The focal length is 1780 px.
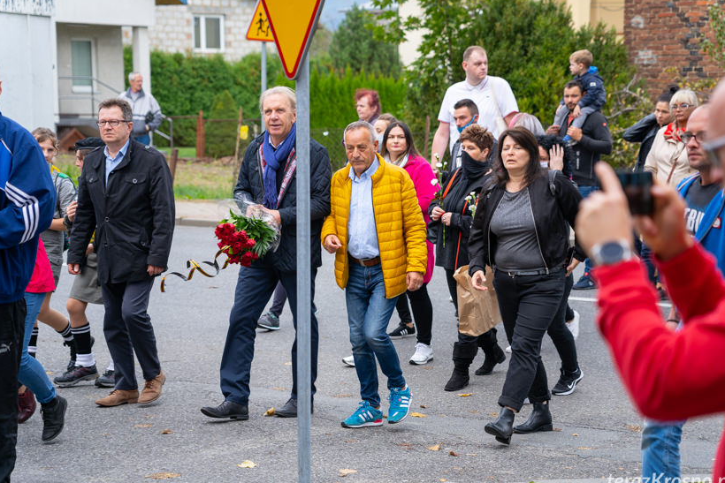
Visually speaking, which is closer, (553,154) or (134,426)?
(134,426)

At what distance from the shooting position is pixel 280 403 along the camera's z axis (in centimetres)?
1278

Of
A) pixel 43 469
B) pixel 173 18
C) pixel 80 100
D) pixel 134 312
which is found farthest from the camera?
pixel 173 18

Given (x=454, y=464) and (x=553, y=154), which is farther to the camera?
(x=553, y=154)

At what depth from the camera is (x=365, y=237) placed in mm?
11611

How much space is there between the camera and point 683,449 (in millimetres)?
10818

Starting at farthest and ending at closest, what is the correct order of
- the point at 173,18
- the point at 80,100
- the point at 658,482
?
the point at 173,18
the point at 80,100
the point at 658,482

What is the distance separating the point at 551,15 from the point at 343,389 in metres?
18.6

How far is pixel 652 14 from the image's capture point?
121ft

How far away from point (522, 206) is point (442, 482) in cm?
225

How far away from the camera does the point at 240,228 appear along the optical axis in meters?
11.5

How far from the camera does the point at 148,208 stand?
12.4 meters

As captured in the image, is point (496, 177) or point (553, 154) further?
point (553, 154)

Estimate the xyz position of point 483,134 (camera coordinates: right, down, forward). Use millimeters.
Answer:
(937, -831, 13838)

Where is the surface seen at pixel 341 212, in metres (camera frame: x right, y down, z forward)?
(-0.14, -0.19, 11.78)

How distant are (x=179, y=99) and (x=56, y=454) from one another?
60.7 meters

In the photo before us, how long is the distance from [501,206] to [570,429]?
1595 mm

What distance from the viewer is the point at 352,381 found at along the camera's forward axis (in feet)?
46.0

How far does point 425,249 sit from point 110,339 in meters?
2.46

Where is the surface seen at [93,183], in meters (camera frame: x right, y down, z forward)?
(-1.87, -0.41, 12.41)

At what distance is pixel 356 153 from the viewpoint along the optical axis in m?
11.5

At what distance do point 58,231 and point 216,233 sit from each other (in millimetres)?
2413

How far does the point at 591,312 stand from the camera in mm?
18459
